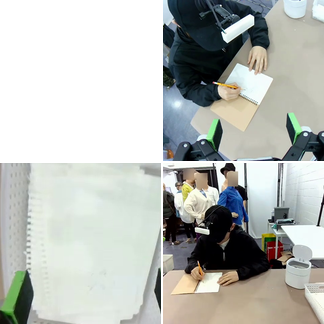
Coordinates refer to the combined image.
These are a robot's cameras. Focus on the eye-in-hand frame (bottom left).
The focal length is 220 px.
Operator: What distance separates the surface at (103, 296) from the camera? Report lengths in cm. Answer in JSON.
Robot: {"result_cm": 34.1}
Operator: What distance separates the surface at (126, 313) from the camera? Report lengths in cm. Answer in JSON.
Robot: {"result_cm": 35.1}
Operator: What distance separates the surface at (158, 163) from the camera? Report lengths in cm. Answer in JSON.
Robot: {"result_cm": 20.2}
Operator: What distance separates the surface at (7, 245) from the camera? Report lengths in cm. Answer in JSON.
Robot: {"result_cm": 25.0}
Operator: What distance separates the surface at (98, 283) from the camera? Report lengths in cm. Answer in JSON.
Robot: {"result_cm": 33.4}
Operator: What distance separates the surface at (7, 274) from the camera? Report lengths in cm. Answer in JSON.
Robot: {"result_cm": 26.2}
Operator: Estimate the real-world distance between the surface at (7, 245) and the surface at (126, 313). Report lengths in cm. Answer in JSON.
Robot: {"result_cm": 22.0}
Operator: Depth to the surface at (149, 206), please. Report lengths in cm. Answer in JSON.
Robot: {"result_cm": 28.5}
